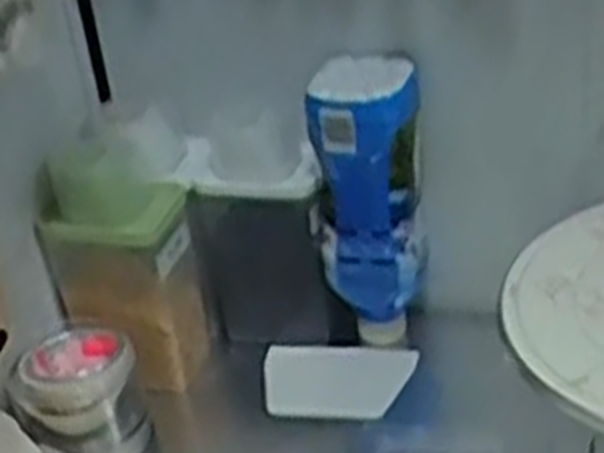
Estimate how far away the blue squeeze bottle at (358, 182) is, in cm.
103.4
